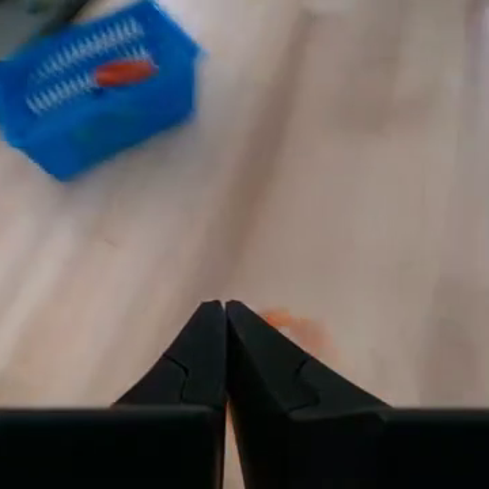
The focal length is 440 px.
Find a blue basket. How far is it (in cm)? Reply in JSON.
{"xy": [69, 121], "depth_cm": 30.2}
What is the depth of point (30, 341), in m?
0.276
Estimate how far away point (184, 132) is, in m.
0.349
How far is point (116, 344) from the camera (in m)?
0.262
